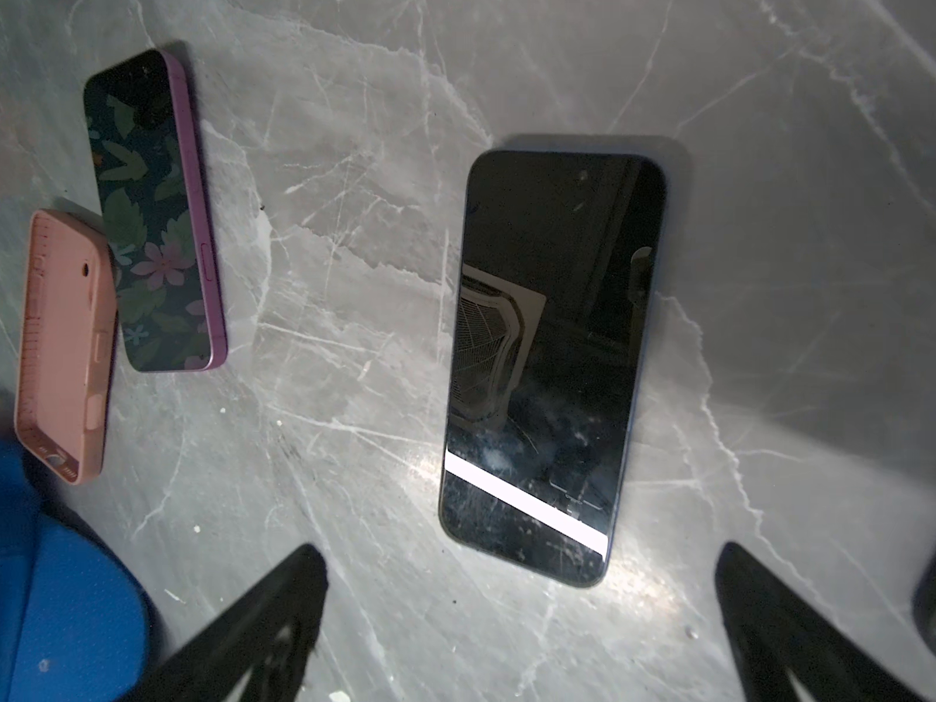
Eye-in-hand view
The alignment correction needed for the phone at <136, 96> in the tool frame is 7.2 inches to the left and 4.0 inches up.
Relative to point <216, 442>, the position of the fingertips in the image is lower.
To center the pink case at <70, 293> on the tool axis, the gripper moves 10.2 inches to the left and 0.2 inches up.
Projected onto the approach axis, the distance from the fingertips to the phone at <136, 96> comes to 6.4 inches.
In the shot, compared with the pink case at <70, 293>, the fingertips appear lower.
